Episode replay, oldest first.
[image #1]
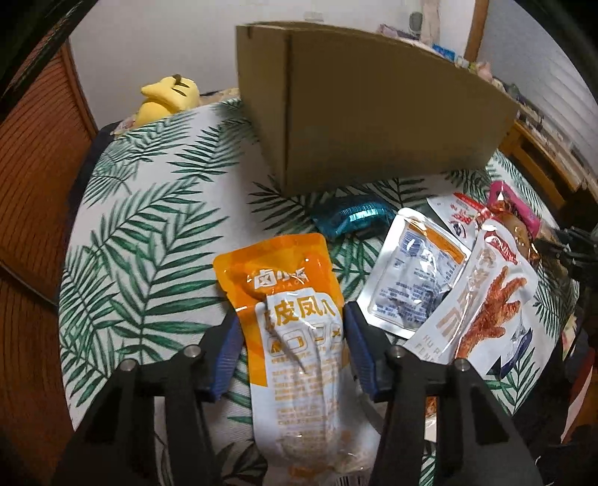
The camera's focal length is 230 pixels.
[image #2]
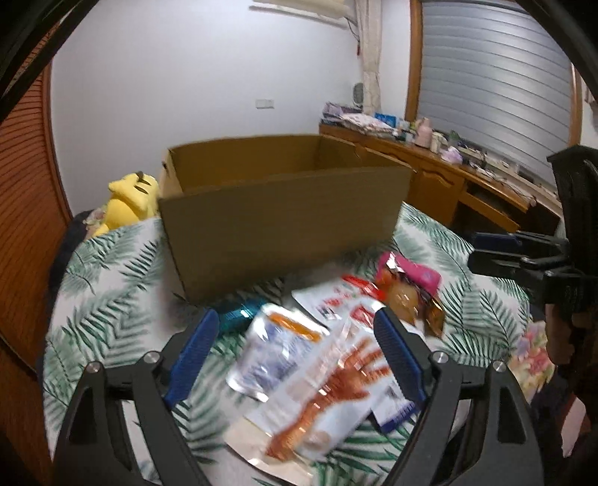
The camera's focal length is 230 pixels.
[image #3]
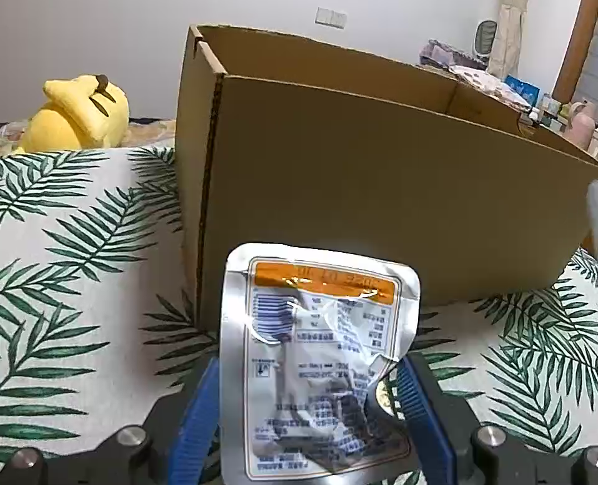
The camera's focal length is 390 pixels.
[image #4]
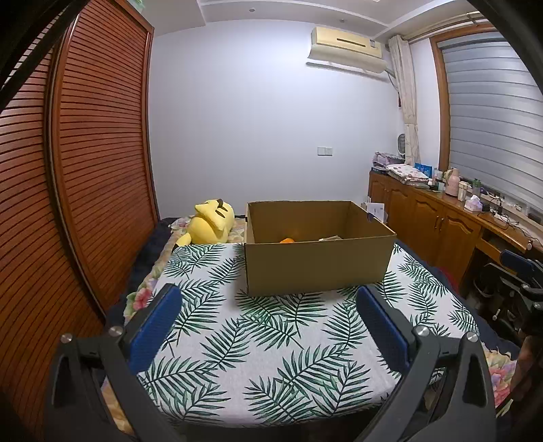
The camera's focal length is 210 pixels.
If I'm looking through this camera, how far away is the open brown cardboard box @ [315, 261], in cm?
Around 37.3 cm.

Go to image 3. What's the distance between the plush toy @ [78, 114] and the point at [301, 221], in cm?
Around 73.8 cm.

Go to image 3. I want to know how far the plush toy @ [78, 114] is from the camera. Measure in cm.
Around 67.4 cm.

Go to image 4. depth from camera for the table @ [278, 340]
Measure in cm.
Around 30.4 cm.

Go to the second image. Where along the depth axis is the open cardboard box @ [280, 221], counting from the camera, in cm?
Around 21.7 cm.

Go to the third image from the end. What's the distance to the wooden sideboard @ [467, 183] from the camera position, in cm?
Around 106.4 cm.

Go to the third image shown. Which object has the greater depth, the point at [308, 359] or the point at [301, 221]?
The point at [301, 221].

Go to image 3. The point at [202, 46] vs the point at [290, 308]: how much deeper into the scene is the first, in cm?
Around 5.6 cm.

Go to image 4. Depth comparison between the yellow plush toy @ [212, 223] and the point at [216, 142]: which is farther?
The point at [216, 142].

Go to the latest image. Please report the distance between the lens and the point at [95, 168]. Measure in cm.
Around 58.1 cm.

